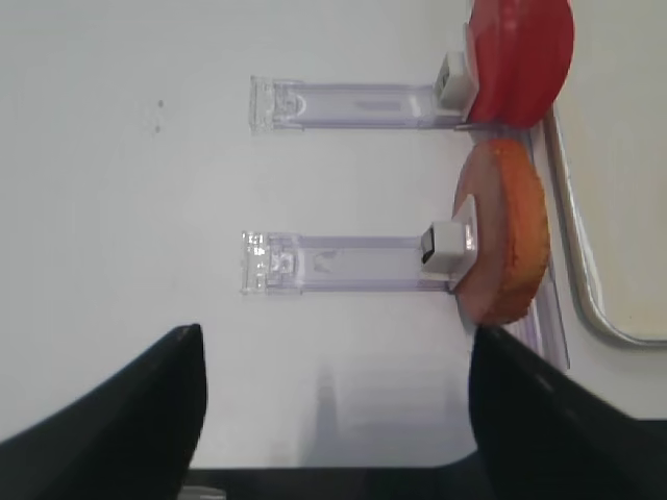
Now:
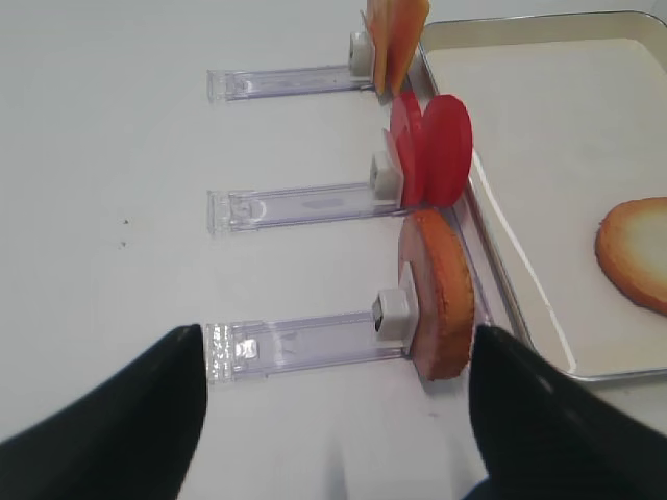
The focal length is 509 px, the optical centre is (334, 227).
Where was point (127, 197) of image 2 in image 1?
[162, 75]
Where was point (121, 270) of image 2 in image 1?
[154, 159]
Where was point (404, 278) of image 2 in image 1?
[464, 211]
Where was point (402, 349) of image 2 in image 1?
[447, 283]
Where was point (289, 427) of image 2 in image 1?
[320, 347]
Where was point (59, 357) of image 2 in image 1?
[89, 247]
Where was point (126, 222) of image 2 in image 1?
[161, 105]
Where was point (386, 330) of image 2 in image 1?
[434, 264]
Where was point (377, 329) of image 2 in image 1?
[424, 261]
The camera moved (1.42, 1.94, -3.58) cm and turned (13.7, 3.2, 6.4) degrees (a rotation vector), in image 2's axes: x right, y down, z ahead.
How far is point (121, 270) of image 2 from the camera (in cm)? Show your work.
Match in image 1: (154, 159)
Lens distortion: small
Corrected for the turn = (154, 159) rotated by (-13.7, -3.2, -6.4) degrees = (121, 304)
Shift in y = 304 - 270 = 34 px
Pixels from centre = 304 - 227 = 77 px
Depth = (focal length * move down - pixels from centre * move ahead) / shift = (509 * 1.94 - 77 * (-3.58)) / 34 = (987.46 - (-275.66)) / 34 = 1263.12 / 34 = 37.2 cm
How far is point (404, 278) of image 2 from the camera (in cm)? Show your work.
Match in image 1: (464, 211)
Lens distortion: small
Corrected for the turn = (464, 211) rotated by (-13.7, -3.2, -6.4) degrees = (440, 320)
Shift in y = 320 - 278 = 42 px
Pixels from centre = 320 - 227 = 93 px
Depth = (focal length * move down - pixels from centre * move ahead) / shift = (509 * 1.94 - 93 * (-3.58)) / 42 = (987.46 - (-332.94)) / 42 = 1320.4 / 42 = 31.4 cm
